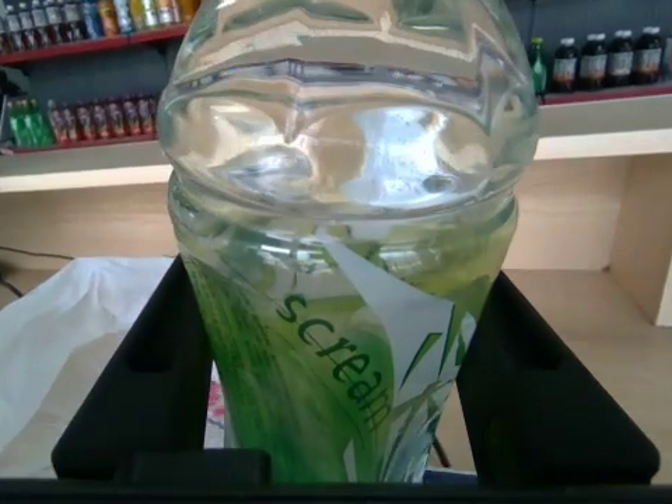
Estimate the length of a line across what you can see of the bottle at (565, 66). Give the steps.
Actual size ~ 18.3 cm
Edges: (562, 91), (569, 38)
Apparent size = sqrt((569 - 562)**2 + (91 - 38)**2) = 53 px
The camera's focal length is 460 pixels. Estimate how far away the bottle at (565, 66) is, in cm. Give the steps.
Distance = focal length * actual size / apparent size = 460 * 18.3 / 53 = 158.8 cm
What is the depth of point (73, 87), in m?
2.03
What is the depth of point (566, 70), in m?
1.56
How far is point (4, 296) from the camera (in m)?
0.64
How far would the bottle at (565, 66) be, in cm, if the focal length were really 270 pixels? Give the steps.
Distance = focal length * actual size / apparent size = 270 * 18.3 / 53 = 93.2 cm
